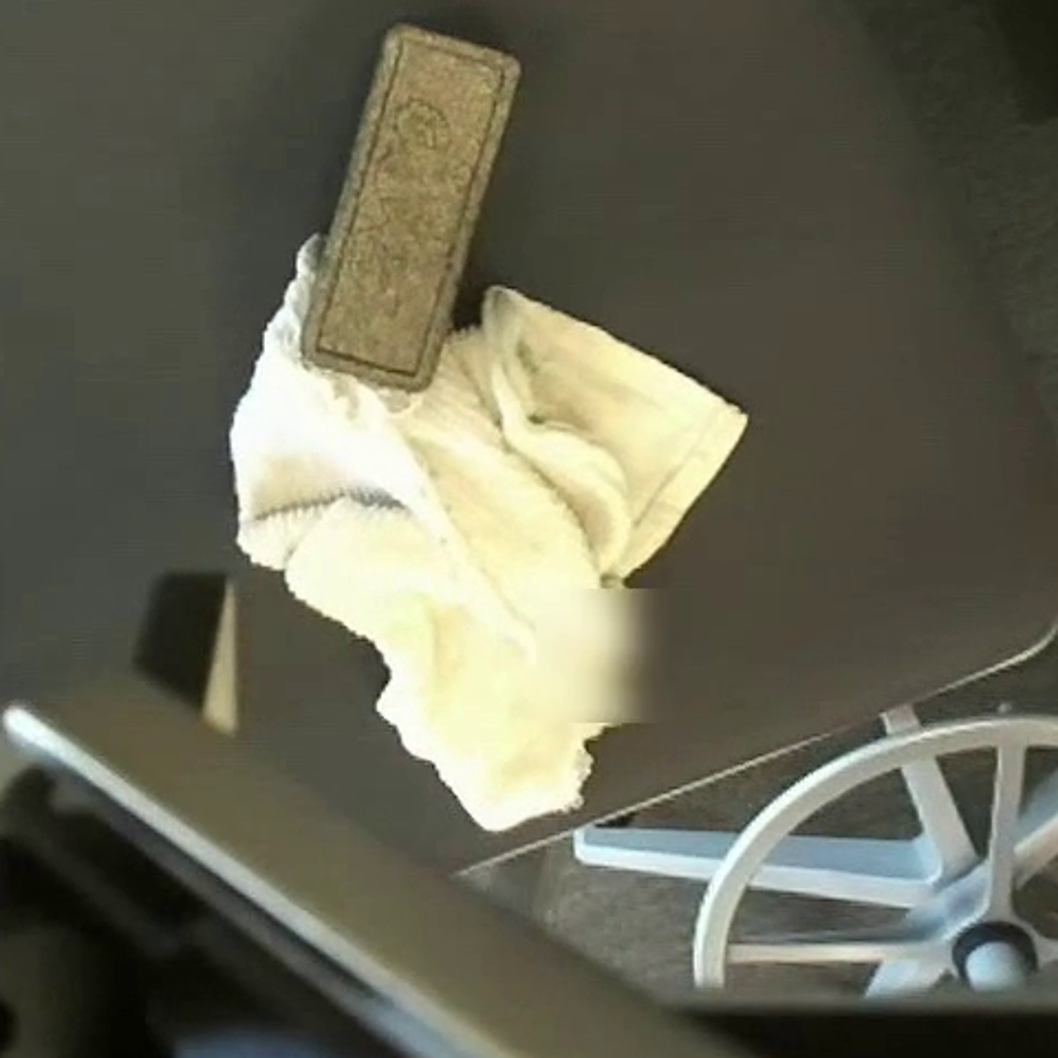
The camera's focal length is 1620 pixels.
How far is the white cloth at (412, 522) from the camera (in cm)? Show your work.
True size: about 16.4 cm
Edges: (232, 447), (627, 612)
Apparent size = sqrt((627 - 232)^2 + (612 - 447)^2) = 428 px
Depth = focal length * true size / apparent size = 1620 * 16.4 / 428 = 62.1 cm
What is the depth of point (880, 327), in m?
0.63
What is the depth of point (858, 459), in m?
0.65
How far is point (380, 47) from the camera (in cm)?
60.1
